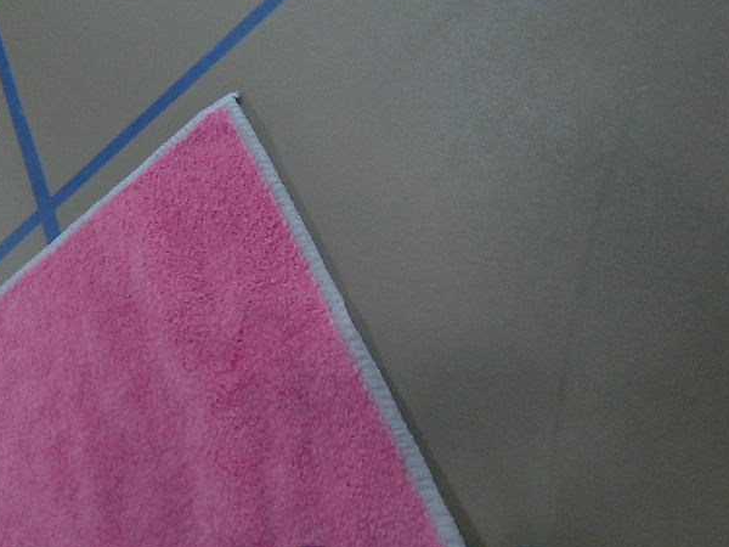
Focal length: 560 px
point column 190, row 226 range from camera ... 25.1 cm
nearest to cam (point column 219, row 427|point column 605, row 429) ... point column 605, row 429
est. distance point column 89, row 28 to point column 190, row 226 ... 18.4 cm
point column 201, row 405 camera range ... 21.6 cm
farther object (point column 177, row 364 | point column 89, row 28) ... point column 89, row 28
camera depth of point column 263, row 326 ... 21.8 cm
